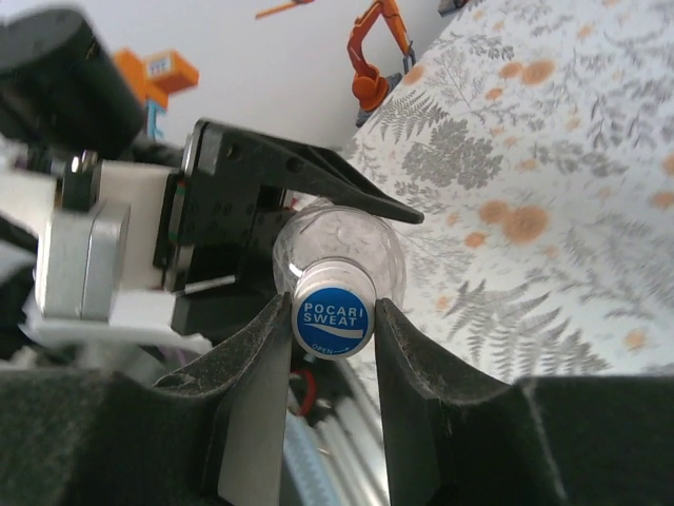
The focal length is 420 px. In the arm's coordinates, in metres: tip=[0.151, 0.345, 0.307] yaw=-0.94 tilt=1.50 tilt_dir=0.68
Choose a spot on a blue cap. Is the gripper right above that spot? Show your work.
Blue cap: at (332, 313)
Where the gripper would land: (334, 304)
Error right in the picture ≈ 0.004 m
Error up in the picture ≈ -0.008 m
Picture right, in the arm's axes = (cos(yaw), sin(yaw)) = (cos(-0.94), sin(-0.94)) = (0.590, -0.808)
Picture up, in the arm's axes = (-sin(yaw), cos(yaw)) = (0.808, 0.590)
Move = error right × picture right + error up × picture up = 0.004 × (0.590, -0.808) + (-0.008) × (0.808, 0.590) = (-0.004, -0.008) m
New position = tip + move = (0.151, 0.345) + (-0.004, -0.008) = (0.147, 0.337) m
Distance to move = √((-0.004)² + (-0.008)²) = 0.009 m
Lined up (within 0.02 m)? 0.009 < 0.02, so yes
